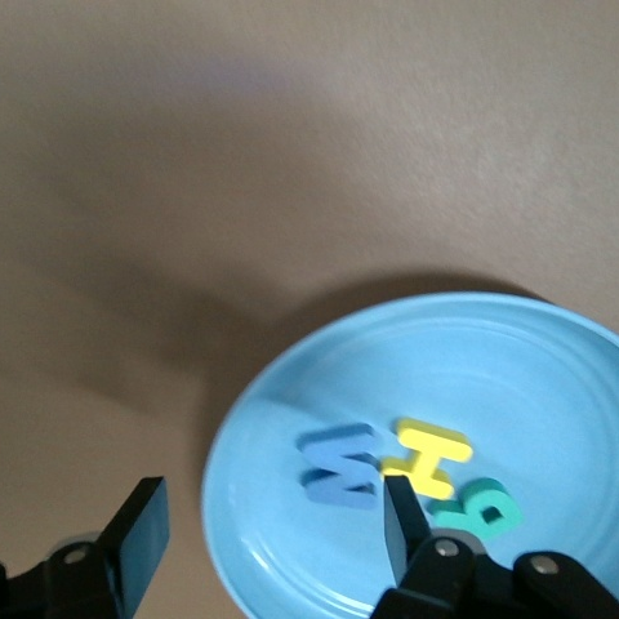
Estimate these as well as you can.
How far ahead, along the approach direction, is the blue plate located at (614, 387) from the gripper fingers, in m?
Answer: I'd say 0.029 m.
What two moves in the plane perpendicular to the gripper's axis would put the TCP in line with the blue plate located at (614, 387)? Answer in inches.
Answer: It's 5.1 in right and 1.1 in up in the gripper's frame.
